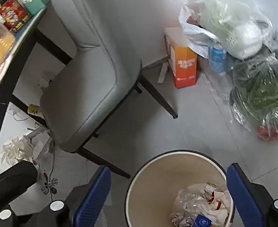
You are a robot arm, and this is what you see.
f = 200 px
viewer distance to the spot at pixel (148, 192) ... 19.4 inches
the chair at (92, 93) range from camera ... 26.7 inches
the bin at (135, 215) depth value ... 17.0 inches
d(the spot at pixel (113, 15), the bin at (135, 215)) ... 21.5 inches
